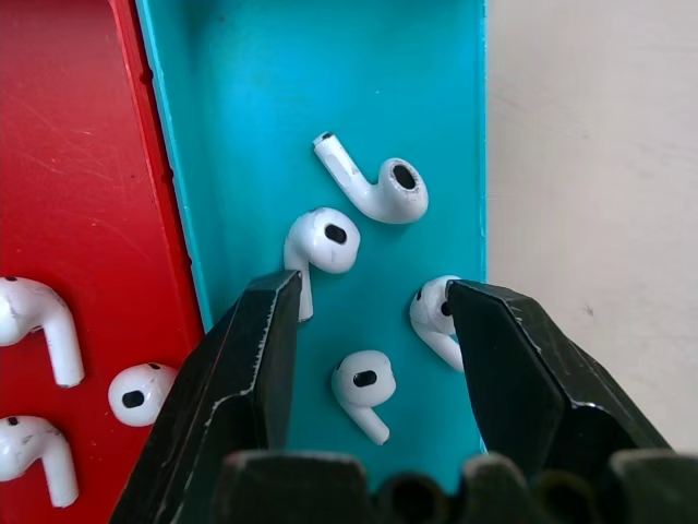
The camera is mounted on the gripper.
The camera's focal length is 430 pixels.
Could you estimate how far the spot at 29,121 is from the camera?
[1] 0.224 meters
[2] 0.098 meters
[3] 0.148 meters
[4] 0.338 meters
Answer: 2
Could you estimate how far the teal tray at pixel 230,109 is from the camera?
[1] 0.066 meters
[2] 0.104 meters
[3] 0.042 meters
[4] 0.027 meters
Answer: 2
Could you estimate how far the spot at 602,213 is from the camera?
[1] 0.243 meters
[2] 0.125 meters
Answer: 2
